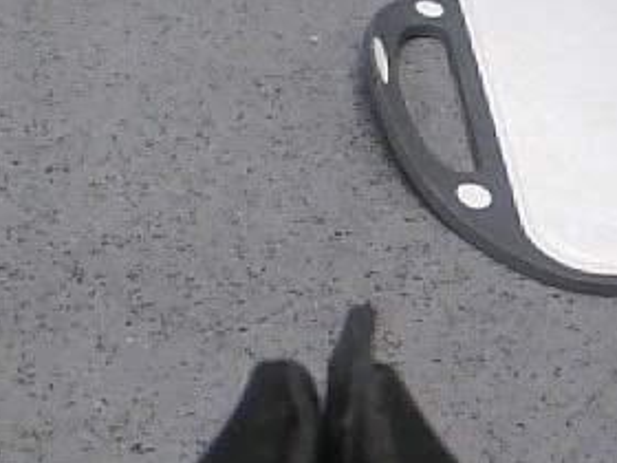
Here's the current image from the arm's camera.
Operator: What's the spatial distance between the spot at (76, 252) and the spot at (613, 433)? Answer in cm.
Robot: Around 20.8 centimetres.
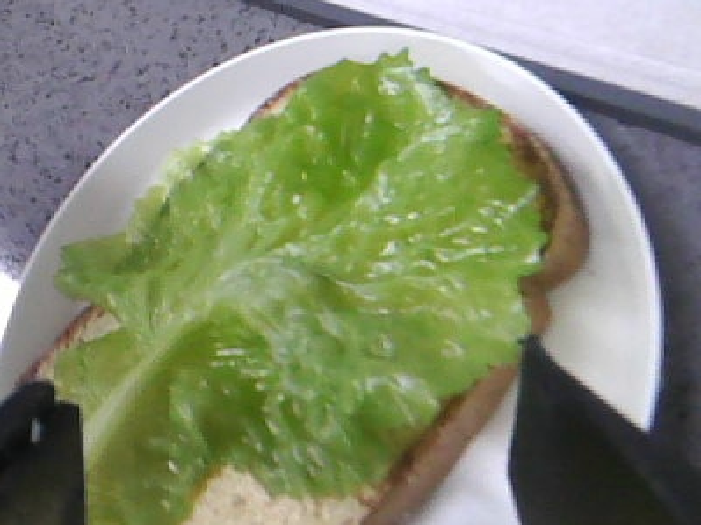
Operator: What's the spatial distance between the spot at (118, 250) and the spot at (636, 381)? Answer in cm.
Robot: Around 14.3 centimetres.
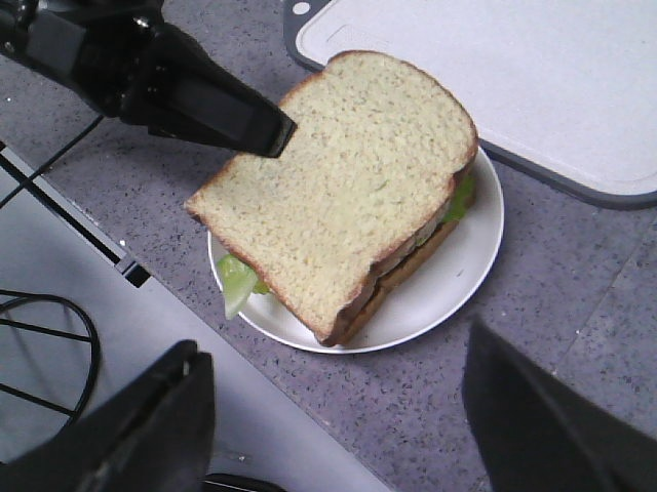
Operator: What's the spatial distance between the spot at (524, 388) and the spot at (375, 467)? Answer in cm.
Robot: Around 19.5 centimetres.
